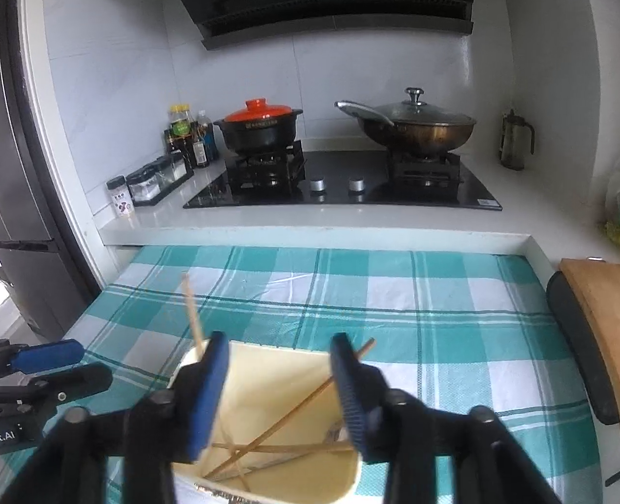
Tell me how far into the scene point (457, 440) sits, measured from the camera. 6.6 centimeters
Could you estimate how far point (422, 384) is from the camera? 32.7 centimeters
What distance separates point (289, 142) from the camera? 79.2 centimeters
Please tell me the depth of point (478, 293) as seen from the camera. 44.2 centimeters
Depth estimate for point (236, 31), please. 76.3 centimeters
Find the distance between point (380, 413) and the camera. 7.6 centimeters
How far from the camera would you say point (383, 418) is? 7.5 centimeters
